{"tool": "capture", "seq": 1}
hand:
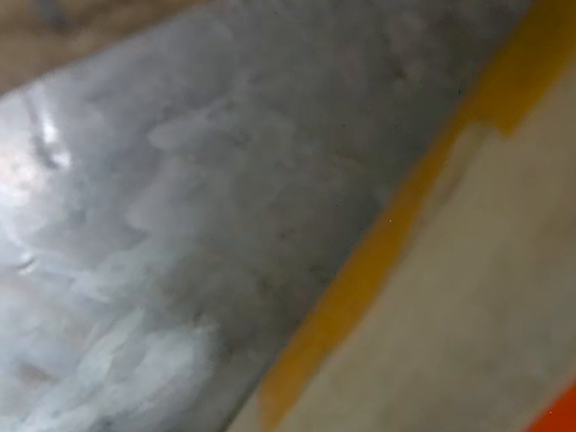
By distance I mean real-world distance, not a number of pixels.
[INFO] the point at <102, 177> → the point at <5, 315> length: 25mm
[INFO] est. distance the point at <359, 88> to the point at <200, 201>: 21mm
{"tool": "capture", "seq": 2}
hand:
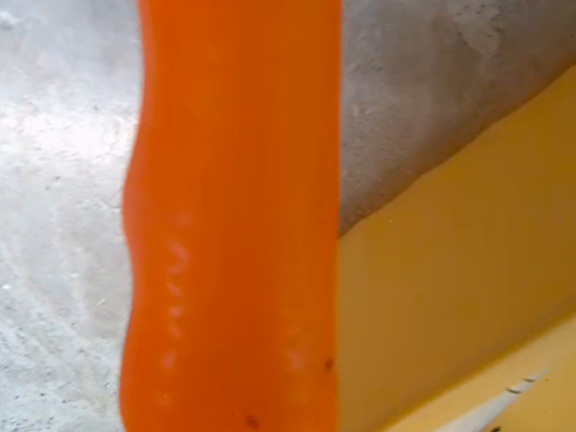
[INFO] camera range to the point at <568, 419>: 280mm
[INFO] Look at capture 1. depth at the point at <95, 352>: 76mm
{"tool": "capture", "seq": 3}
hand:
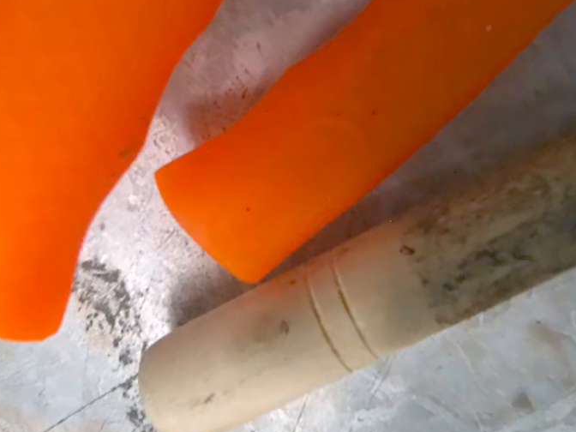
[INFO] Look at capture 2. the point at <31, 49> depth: 126mm
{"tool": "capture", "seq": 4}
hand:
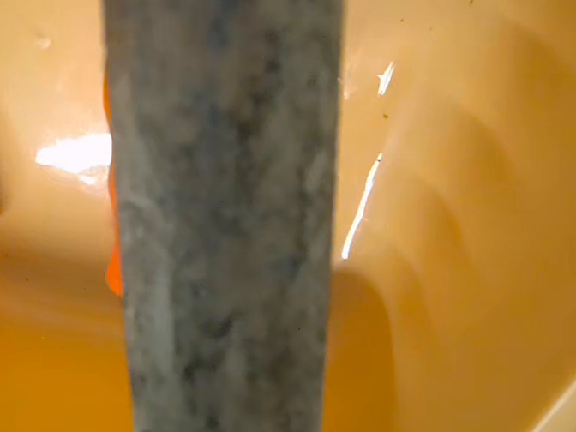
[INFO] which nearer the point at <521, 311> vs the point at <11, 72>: the point at <521, 311>
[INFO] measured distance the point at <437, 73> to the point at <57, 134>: 102mm
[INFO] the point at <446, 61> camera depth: 141mm
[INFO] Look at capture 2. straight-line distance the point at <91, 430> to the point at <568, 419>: 207mm
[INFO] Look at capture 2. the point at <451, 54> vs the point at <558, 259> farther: the point at <451, 54>
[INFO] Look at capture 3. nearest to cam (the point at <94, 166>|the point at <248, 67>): the point at <94, 166>
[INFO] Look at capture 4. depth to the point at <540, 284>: 117mm
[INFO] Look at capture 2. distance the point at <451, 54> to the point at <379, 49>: 20mm
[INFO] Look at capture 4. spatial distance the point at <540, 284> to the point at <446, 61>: 53mm
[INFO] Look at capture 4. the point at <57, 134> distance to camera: 156mm
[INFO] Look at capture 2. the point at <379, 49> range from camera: 146mm
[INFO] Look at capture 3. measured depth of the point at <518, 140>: 124mm
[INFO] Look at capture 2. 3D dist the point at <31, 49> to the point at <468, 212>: 109mm
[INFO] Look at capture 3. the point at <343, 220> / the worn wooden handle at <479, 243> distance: 31mm
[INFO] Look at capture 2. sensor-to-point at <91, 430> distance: 223mm
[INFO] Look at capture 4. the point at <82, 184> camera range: 166mm
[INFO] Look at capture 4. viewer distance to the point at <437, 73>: 143mm
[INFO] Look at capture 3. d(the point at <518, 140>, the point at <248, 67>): 57mm
